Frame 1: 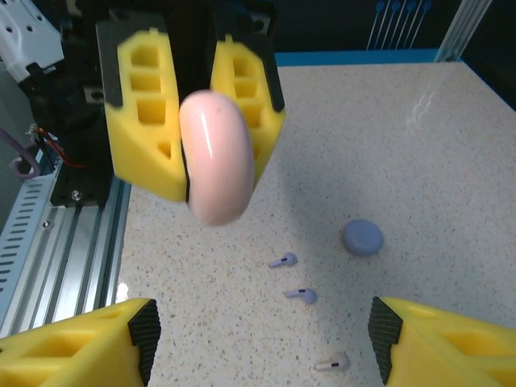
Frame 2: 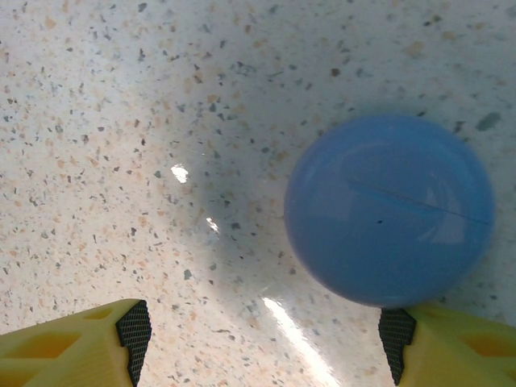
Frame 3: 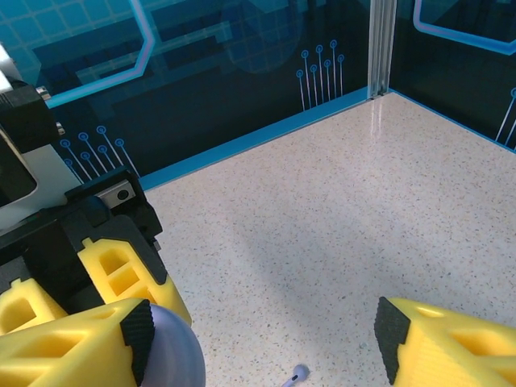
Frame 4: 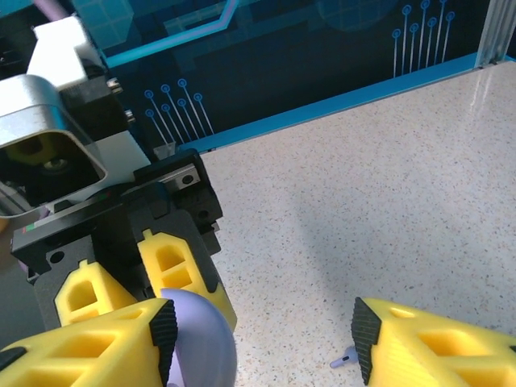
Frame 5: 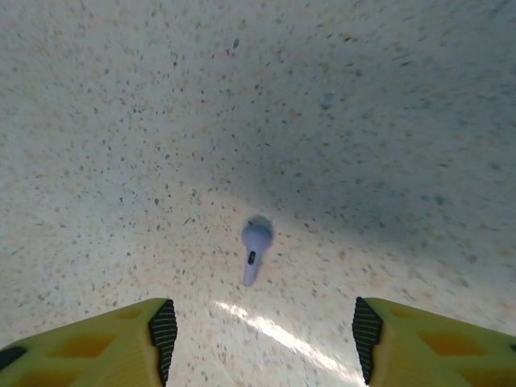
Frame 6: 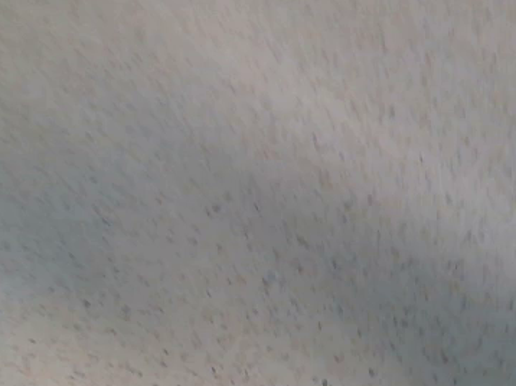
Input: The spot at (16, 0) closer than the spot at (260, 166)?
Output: no
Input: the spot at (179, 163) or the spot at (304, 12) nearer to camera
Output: the spot at (179, 163)
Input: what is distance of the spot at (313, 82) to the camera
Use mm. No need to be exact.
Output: 434 mm
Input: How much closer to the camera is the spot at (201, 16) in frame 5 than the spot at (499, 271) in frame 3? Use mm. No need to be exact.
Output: 214 mm
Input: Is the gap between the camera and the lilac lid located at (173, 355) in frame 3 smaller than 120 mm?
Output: yes
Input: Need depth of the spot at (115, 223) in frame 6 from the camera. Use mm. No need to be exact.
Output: 380 mm
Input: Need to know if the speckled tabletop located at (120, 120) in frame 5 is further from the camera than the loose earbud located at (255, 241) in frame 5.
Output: yes
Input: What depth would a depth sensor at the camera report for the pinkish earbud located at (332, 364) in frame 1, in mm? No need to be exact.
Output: 310 mm
